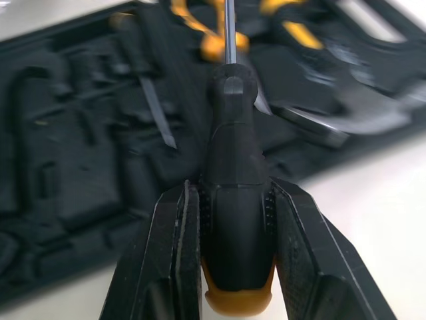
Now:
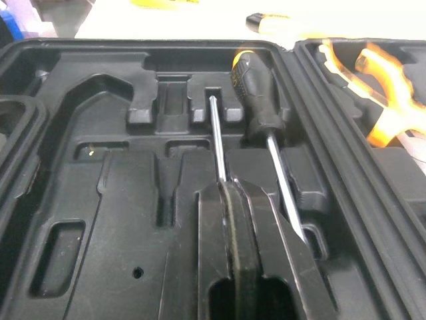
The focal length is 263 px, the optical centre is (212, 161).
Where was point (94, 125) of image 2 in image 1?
[35, 104]
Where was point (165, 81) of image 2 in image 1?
[71, 56]
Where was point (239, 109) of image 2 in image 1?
[127, 63]
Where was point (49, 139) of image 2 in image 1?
[11, 122]
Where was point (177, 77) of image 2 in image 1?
[79, 50]
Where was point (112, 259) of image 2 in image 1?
[73, 168]
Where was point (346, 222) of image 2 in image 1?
[184, 113]
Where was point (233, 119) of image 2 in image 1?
[122, 71]
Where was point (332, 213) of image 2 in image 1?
[180, 111]
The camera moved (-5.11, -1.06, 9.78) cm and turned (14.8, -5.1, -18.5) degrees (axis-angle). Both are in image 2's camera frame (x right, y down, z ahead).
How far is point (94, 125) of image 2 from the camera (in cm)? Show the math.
Match in image 1: (35, 104)
Lens distortion: small
With the camera's turn undone = (35, 104) rotated by (-14.8, 5.1, 18.5) degrees = (88, 128)
Shift in x = 88 − 94 = -6 px, too small to triangulate
Depth ≈ 15.6 cm
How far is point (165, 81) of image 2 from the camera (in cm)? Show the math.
Match in image 1: (71, 56)
Lens distortion: small
With the camera's turn undone = (71, 56) rotated by (-14.8, 5.1, 18.5) degrees = (135, 100)
Shift in x = 135 − 165 = -30 px
Pixels from centre = 135 − 212 = -77 px
Depth = (focal length × move right − pixels from centre × move ahead) / shift = (263 × (-5.11) − (-77) × 9.78) / (-30) = (-1343.93 − (-753.06)) / (-30) = -590.87 / (-30) = 19.7 cm
